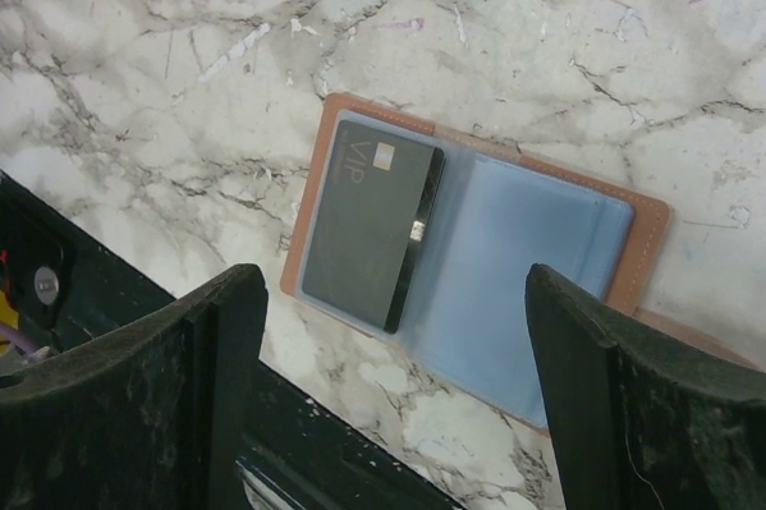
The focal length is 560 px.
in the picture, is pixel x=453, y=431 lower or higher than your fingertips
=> lower
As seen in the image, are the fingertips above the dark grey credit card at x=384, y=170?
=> no
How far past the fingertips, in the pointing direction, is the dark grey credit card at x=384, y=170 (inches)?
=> 3.4
